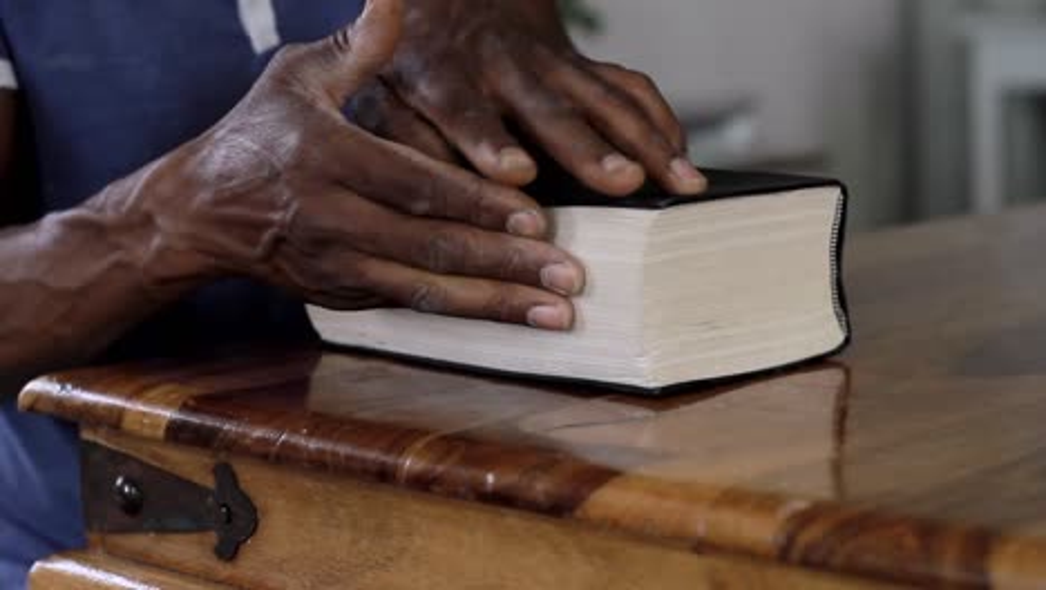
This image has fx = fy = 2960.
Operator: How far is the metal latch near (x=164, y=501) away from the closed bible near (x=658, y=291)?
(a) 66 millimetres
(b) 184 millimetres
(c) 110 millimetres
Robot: b
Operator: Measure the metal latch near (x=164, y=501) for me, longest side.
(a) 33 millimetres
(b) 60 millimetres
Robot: b
